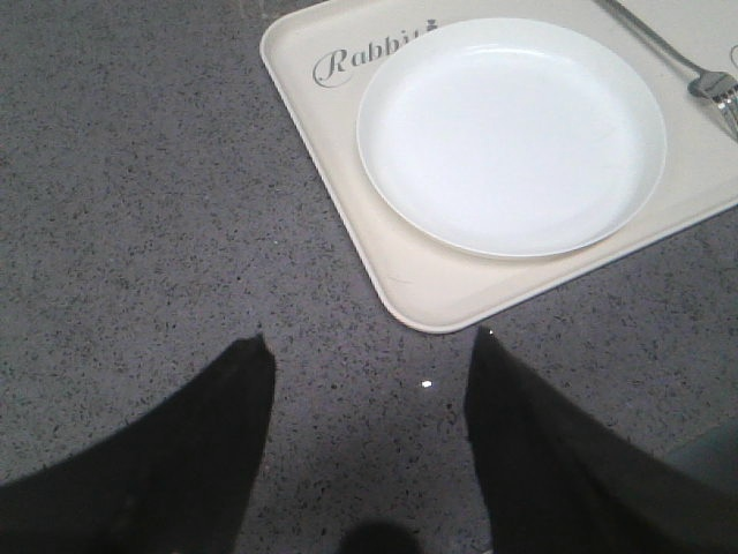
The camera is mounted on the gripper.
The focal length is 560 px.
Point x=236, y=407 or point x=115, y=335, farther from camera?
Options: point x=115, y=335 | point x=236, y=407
point x=115, y=335
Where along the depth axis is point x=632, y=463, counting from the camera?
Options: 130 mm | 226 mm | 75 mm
75 mm
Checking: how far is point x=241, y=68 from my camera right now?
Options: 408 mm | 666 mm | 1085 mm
408 mm
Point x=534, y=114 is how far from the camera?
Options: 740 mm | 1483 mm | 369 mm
369 mm
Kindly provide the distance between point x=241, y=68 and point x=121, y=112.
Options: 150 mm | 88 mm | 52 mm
88 mm
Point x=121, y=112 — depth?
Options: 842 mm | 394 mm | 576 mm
394 mm
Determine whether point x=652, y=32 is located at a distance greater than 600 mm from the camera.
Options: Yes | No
No
